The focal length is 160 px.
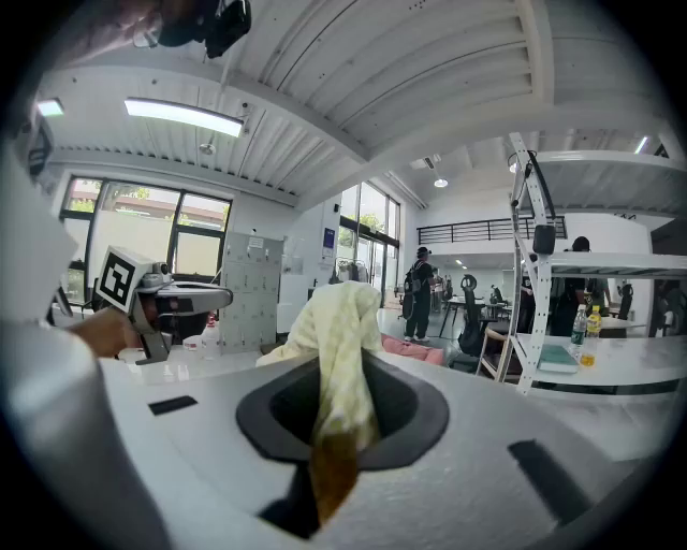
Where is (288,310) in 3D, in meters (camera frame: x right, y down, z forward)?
(-0.989, 0.704, 2.707)

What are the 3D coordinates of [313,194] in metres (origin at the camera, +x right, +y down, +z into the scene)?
(-0.528, -1.299, 2.609)

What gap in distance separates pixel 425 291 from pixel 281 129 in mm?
2983

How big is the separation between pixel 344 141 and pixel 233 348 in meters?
3.20

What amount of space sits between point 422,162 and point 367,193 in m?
2.20

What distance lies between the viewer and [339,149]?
154.8 cm

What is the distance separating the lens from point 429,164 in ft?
13.40

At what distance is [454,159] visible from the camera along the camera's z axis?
177.57 inches

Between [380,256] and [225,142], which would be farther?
[380,256]

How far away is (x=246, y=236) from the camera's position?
2261 mm

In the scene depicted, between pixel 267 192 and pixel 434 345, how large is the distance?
410.4cm

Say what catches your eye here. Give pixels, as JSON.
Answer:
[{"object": "cloth", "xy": [341, 345]}]

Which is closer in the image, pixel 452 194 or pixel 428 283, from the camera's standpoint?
pixel 428 283

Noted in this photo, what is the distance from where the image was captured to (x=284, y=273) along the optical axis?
270.8cm

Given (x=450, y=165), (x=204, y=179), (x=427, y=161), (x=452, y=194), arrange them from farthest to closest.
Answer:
(x=452, y=194), (x=450, y=165), (x=427, y=161), (x=204, y=179)

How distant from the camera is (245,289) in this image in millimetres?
2270

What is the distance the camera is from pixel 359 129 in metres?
1.43

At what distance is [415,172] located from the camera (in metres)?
5.34
